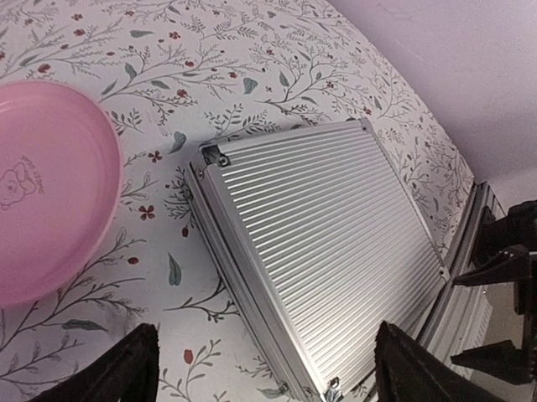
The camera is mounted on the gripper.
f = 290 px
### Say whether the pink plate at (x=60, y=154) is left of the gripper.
yes

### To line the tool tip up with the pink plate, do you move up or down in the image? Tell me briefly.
I'd say up.

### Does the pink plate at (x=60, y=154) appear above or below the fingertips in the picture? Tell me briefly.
The pink plate at (x=60, y=154) appears above the fingertips in the picture.

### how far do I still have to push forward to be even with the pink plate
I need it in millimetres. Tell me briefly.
Still 132 millimeters.

